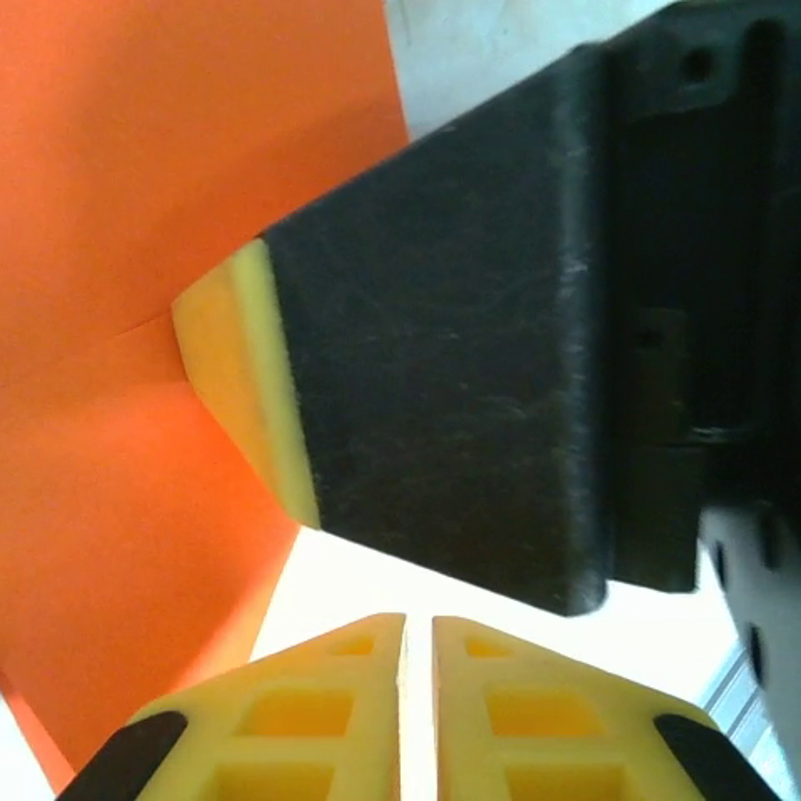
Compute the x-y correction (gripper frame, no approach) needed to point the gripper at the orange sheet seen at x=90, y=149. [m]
Move the gripper 0.046m left and 0.064m up.
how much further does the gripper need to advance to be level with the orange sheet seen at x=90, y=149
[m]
0.028m from the fingertips.
